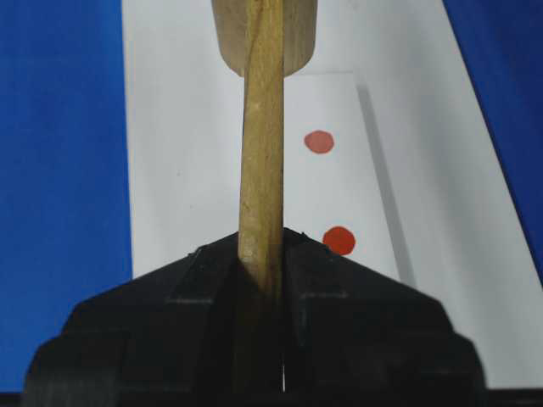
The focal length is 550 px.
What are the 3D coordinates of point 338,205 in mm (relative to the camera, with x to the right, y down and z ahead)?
(39, -3, 306)

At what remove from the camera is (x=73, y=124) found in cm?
34.4

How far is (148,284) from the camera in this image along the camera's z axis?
0.304 feet

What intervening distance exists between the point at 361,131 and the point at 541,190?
11.7cm

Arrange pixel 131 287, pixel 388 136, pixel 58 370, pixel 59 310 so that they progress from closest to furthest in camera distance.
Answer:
pixel 58 370 → pixel 131 287 → pixel 59 310 → pixel 388 136

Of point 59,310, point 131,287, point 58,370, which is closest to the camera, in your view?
point 58,370

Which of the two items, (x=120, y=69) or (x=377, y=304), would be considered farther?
(x=120, y=69)

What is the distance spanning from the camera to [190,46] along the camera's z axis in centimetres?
36.9

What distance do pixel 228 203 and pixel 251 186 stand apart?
0.656ft

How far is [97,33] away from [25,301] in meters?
0.187

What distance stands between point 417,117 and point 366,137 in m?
0.049

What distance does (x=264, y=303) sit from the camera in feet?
0.382

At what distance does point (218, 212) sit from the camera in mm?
319

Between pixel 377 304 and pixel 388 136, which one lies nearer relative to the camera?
pixel 377 304

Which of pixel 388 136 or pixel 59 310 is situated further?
pixel 388 136

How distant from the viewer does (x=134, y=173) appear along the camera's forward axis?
32.8cm

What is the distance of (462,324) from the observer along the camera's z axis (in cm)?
29.6

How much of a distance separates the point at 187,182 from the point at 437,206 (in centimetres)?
14.9

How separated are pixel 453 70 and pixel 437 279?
14.9 centimetres

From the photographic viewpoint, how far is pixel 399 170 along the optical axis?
0.335 m

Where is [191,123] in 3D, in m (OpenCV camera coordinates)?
(-0.048, -0.055, 0.344)

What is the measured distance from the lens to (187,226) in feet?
1.032

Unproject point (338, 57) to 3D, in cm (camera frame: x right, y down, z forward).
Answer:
(4.7, -10.4, 37.0)
